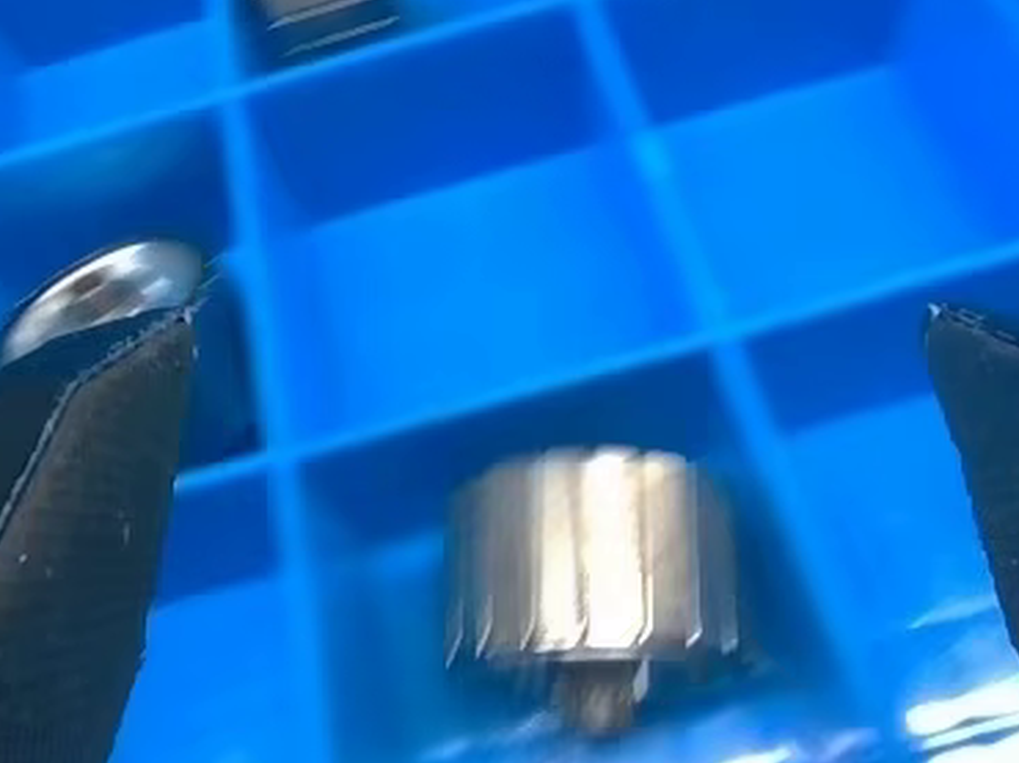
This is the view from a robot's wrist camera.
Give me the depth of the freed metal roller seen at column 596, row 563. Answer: Around 0.119 m.
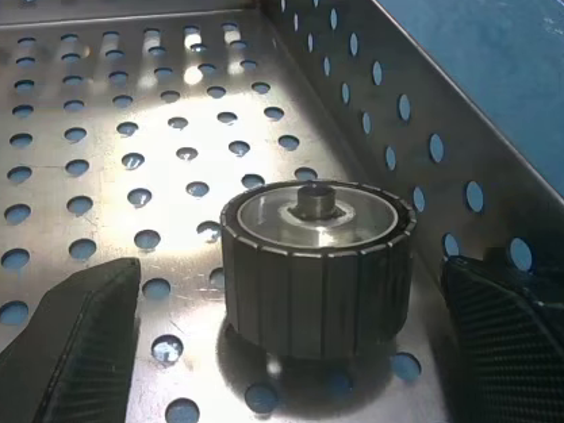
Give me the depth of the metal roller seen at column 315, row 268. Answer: Around 0.090 m.
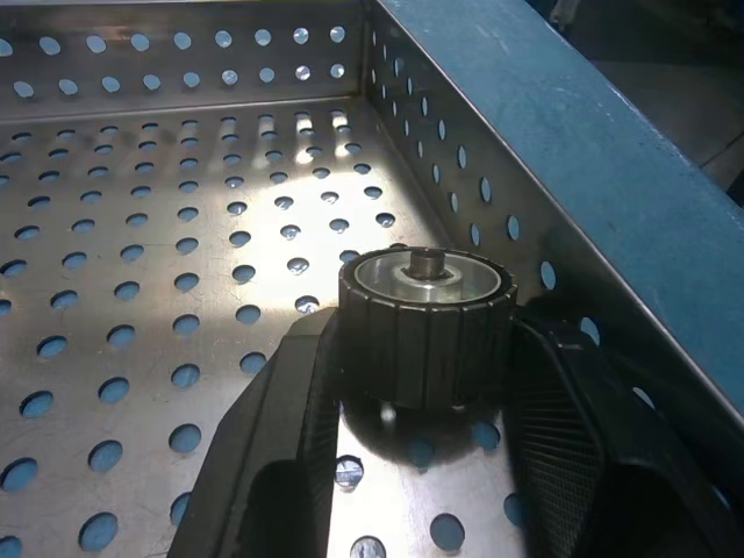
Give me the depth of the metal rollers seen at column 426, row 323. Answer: Around 0.090 m.
